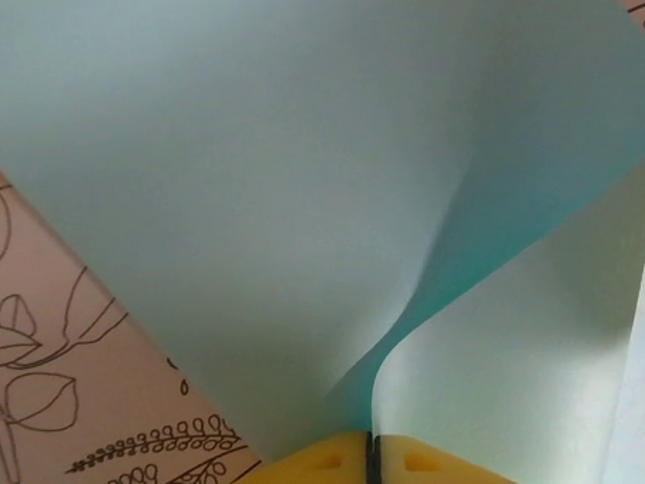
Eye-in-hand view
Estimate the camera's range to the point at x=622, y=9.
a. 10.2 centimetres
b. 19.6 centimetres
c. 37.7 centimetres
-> a
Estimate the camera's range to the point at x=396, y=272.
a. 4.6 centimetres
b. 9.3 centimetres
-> b
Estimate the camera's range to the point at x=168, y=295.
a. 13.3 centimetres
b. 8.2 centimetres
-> b
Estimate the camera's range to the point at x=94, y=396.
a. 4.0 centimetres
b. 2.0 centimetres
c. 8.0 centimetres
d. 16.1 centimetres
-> c
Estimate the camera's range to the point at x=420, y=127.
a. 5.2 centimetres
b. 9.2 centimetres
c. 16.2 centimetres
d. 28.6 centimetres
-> b
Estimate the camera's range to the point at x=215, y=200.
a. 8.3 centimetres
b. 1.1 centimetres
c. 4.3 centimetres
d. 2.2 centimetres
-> a
